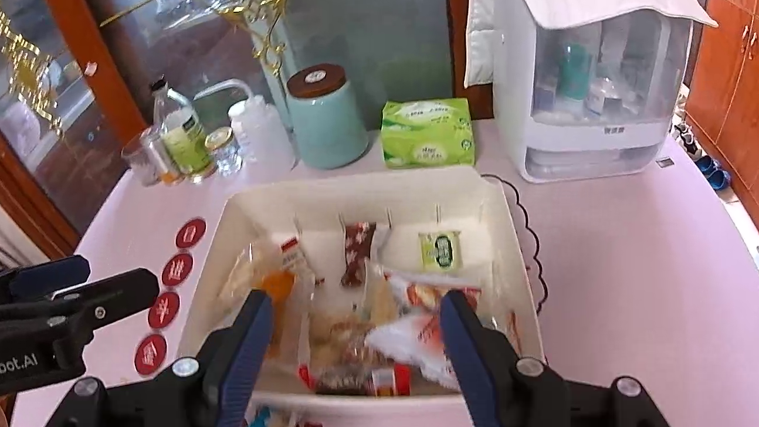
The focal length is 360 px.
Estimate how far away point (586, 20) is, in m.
0.256
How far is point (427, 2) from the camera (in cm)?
46.9
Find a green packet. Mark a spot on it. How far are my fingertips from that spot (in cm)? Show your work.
Where the fingertips would meet: at (359, 302), depth ≈ 12.9 cm
Green packet: at (421, 134), depth ≈ 47.0 cm
Forward = object depth - fingertip depth = 47.0 - 12.9 = 34.1 cm
Right of the fingertips ≈ 8.7 cm
Down from the fingertips ≈ -12.9 cm
Straight-line distance = √(forward² + right² + down²) = √(34.1² + 8.7² + (-12.9)²) = 37.5 cm
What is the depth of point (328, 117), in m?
0.481
